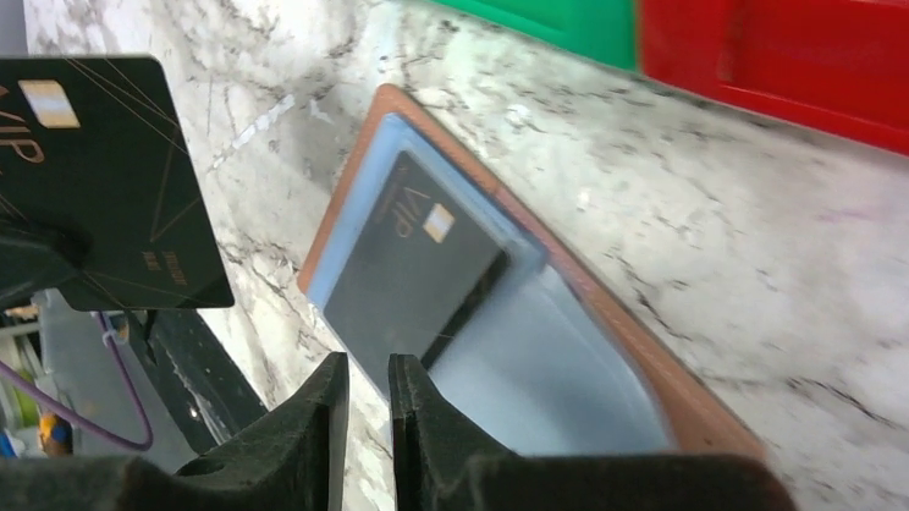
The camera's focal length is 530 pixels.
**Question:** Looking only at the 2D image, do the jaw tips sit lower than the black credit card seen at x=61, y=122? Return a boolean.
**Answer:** True

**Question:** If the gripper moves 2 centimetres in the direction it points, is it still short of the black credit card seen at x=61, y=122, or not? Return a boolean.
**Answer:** True

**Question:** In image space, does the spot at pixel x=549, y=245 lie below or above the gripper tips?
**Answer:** Above

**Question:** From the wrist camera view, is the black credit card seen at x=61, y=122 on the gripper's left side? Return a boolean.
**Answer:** True

